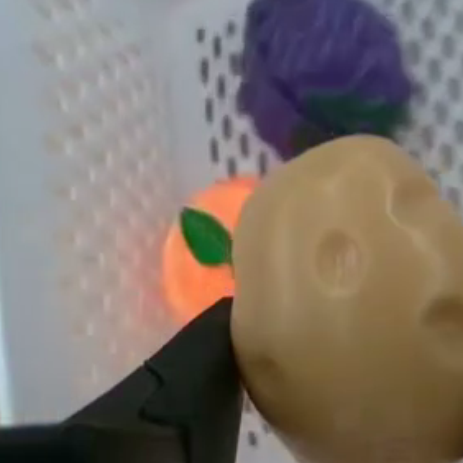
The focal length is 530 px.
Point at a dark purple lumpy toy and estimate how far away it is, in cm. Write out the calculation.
Position in the image: (327, 87)
Opposite edges: (244, 78), (396, 42)
Apparent size = √((396 − 244)² + (78 − 42)²) = 156 px
Real size ≈ 4.3 cm
Depth = focal length × real size ÷ apparent size = 530 × 4.3 ÷ 156 = 14.6 cm
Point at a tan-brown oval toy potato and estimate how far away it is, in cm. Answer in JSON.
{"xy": [360, 347], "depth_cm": 7.7}
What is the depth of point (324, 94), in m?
0.138
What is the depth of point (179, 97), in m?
0.181
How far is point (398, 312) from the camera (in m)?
0.077
